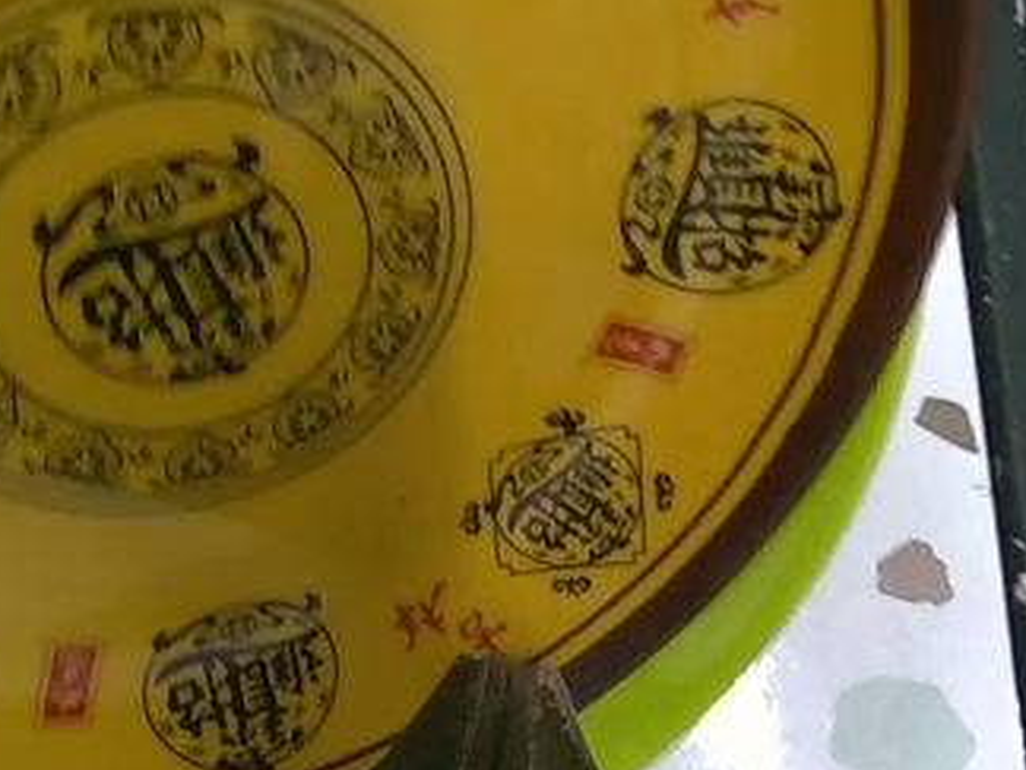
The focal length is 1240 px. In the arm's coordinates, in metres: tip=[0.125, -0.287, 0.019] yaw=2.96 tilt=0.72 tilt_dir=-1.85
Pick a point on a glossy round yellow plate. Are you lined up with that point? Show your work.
Glossy round yellow plate: at (150, 255)
Where the gripper would land if lowered straight down: (509, 688)
Gap right in the picture ≈ -0.040 m
Gap up in the picture ≈ 0.052 m
Picture right, in the arm's axes = (cos(yaw), sin(yaw)) = (cos(2.96), sin(2.96)) = (-0.984, 0.181)
Picture up, in the arm's axes = (-sin(yaw), cos(yaw)) = (-0.181, -0.984)
Move = gap right × picture right + gap up × picture up = -0.040 × (-0.984, 0.181) + 0.052 × (-0.181, -0.984) = (0.030, -0.058) m
New position = tip + move = (0.125, -0.287) + (0.030, -0.058) = (0.155, -0.345) m
Length of the move = √(0.030² + (-0.058)²) = 0.065 m
Lined up (within 0.02 m)? 0.065 ≥ 0.02, so no
